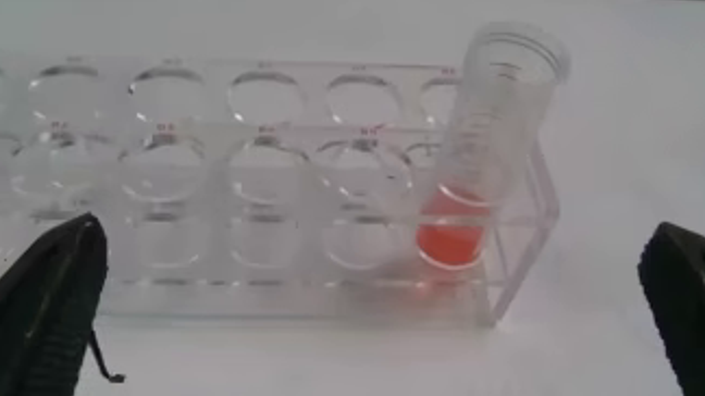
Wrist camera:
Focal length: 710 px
Query: i need the depth for the spot at (x=569, y=268)
(Unit: centimeters)
Result: 31.9 cm
Query: The spot at (x=569, y=268) is how far from the spot at (x=157, y=325) (centimeters)?
Result: 18.1 cm
Query: How far is the spot at (x=42, y=72) to the spot at (x=151, y=244) (centimeters)?
Result: 7.7 cm
Query: Say the depth of the spot at (x=116, y=368). (Unit: centimeters)
Result: 25.6 cm
Query: distance camera the spot at (x=151, y=244)
(Unit: centimeters)
Result: 26.0 cm
Query: The spot at (x=471, y=342) and the spot at (x=423, y=273): distance (centimeters)?
Result: 3.4 cm
